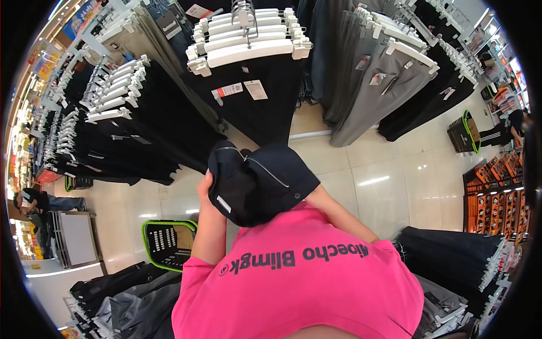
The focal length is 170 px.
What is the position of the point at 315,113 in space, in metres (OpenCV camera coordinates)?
(0.383, -0.469, 1.462)

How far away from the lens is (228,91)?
47.6 centimetres

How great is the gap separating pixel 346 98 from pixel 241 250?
87.1 centimetres

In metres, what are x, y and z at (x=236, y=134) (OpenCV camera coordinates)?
(-0.339, -0.303, 1.594)

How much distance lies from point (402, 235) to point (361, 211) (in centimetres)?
57.6

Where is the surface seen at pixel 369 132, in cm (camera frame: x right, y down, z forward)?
(93.0, -32.5, 145.0)

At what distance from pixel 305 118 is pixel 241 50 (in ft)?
4.19

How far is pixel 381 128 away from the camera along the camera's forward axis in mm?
1408

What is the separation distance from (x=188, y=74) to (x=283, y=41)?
260mm

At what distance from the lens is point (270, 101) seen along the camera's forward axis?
57.7cm

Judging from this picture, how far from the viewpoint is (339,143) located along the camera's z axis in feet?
4.21

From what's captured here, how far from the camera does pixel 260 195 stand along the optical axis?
0.38 metres

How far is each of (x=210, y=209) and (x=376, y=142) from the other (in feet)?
5.30

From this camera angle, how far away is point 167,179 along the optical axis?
1.49 metres

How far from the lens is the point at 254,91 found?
0.52m

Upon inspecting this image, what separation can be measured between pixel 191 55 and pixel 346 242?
508 mm

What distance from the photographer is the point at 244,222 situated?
13.72 inches

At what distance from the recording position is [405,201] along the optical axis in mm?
1398
